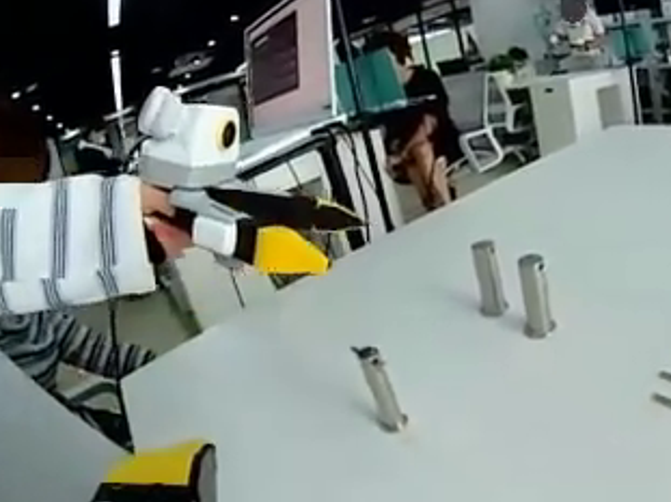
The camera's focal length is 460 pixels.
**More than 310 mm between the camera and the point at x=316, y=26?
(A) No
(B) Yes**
B

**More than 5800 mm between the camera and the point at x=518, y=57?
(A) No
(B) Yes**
A

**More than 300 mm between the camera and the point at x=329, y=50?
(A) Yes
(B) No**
A

